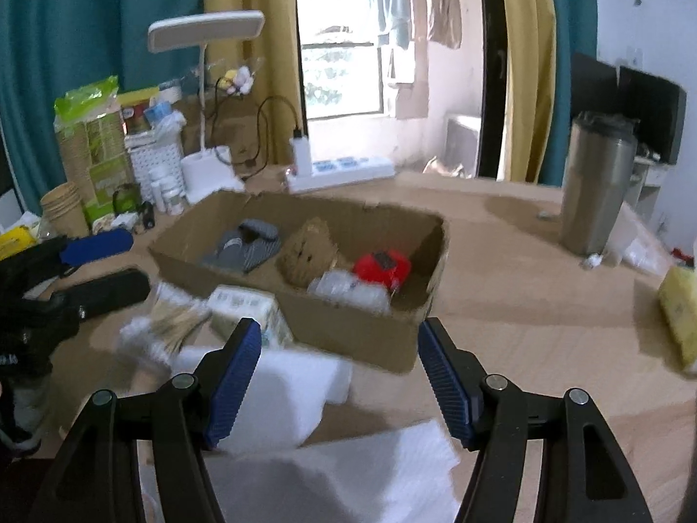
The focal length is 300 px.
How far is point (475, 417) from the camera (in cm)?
6.4
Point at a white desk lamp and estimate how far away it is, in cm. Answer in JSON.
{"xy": [206, 175], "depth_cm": 47.6}
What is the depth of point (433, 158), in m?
2.492
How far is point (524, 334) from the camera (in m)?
0.209
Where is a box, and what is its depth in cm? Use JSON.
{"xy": [377, 340], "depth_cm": 18.1}
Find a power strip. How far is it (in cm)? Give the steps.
Location: (344, 170)
Opposite edges: (285, 180), (392, 163)
Size in the image = sqrt((392 - 285)^2 + (180 - 163)^2) = 108 px
Real size: about 18.5 cm
Distance from the camera = focal length * real size / size in the image = 300 * 18.5 / 108 = 51.4 cm
